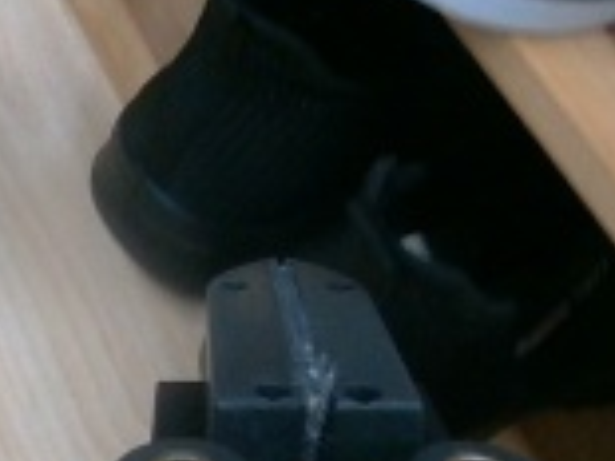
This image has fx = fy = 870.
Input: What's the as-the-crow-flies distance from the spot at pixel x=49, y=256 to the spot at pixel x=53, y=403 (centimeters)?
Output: Somewhere around 6.1cm.
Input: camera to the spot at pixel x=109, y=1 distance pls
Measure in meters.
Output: Around 0.391m.
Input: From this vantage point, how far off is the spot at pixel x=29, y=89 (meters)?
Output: Maybe 0.366m.
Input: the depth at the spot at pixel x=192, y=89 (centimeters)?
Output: Somewhere near 27.1cm.
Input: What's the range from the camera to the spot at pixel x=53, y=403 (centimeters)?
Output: 29.7cm.
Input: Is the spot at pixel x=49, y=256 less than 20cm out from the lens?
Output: no
